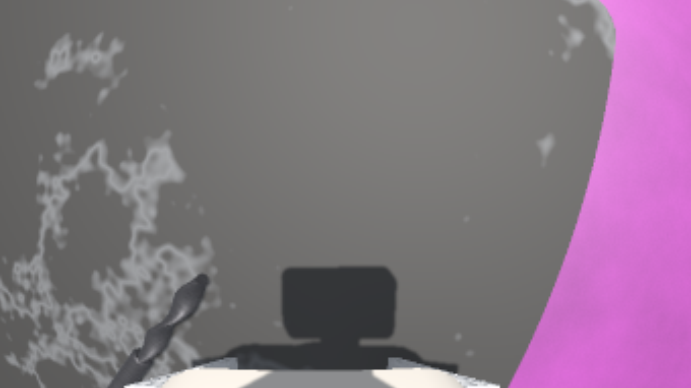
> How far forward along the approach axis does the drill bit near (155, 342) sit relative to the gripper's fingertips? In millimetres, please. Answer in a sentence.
The remaining forward travel before the fingers are even with the drill bit near (155, 342) is 9 mm.
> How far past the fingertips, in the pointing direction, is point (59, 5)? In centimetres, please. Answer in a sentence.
Along the tool axis, point (59, 5) sits beyond the tool tip by 1.5 cm.
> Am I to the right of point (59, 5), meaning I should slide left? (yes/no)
yes
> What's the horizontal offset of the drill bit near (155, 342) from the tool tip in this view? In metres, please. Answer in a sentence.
Laterally, the drill bit near (155, 342) lies away from the gripper tips by 0.069 m to the left.
